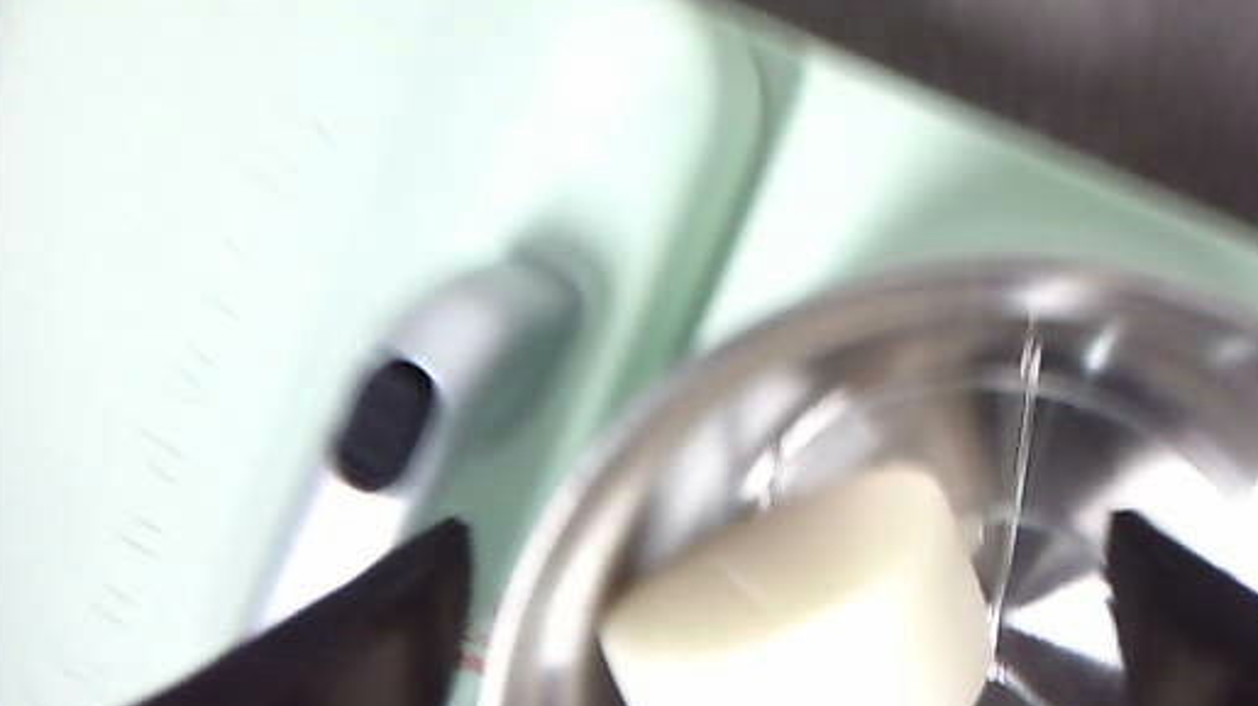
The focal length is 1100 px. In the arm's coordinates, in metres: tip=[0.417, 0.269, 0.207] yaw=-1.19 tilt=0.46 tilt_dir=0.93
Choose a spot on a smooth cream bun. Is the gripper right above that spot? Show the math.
Smooth cream bun: pixel (807, 670)
Spot straight below the gripper: (877, 478)
Gap right in the picture ≈ -0.007 m
Gap up in the picture ≈ -0.024 m
Picture right, in the arm's axes = (cos(yaw), sin(yaw)) = (cos(-1.19), sin(-1.19)) = (0.372, -0.928)
Picture up, in the arm's axes = (-sin(yaw), cos(yaw)) = (0.928, 0.372)
Move = gap right * picture right + gap up * picture up = -0.007 * (0.372, -0.928) + (-0.024) * (0.928, 0.372) = (-0.025, -0.002) m
Target = tip + move = (0.417, 0.269) + (-0.025, -0.002) = (0.392, 0.267) m
Length of the move = sqrt((-0.025)^2 + (-0.002)^2) = 0.025 m
Lined up (within 0.02 m)? 0.025 >= 0.02, so no
